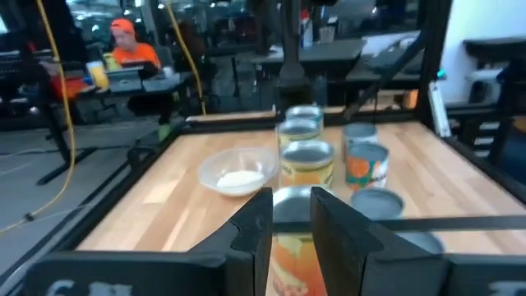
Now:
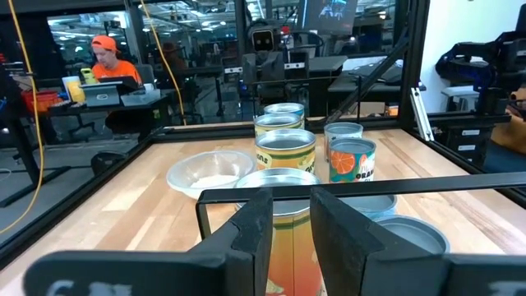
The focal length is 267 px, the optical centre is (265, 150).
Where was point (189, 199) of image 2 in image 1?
[218, 194]
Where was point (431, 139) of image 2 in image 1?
[446, 135]
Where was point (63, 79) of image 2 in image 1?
[87, 64]
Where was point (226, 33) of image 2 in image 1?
[241, 7]
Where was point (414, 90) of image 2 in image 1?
[433, 84]
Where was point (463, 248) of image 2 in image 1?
[462, 248]
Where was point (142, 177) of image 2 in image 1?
[173, 170]
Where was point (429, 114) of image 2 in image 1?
[448, 107]
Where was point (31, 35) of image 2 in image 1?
[54, 19]
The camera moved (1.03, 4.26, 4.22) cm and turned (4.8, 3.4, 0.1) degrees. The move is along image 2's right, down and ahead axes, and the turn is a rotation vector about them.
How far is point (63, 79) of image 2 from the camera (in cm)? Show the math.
Same point in image 1: (87, 64)
Lens distortion: small
Without the rotation = (87, 64) rotated by (-4.8, -3.4, -0.1) degrees = (68, 85)
Shift in y = 85 - 79 = 6 px, too small to triangulate
Estimated depth ≈ 204.0 cm
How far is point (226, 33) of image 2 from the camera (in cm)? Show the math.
Same point in image 1: (241, 7)
Lens distortion: small
Without the rotation = (241, 7) rotated by (-4.8, -3.4, -0.1) degrees = (226, 34)
Shift in y = 34 - 33 = 1 px, too small to triangulate
Estimated depth ≈ 353.5 cm
